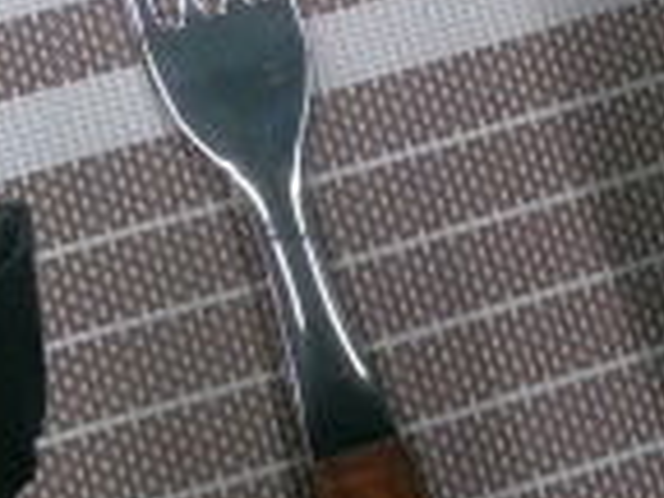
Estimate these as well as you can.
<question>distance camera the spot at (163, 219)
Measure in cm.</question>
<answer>14.8</answer>
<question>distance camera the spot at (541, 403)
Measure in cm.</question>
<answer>14.9</answer>
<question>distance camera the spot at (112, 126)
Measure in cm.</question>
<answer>14.7</answer>
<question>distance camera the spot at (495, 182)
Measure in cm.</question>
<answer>15.0</answer>
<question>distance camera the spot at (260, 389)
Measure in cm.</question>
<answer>14.8</answer>
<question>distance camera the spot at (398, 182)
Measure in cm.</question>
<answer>15.0</answer>
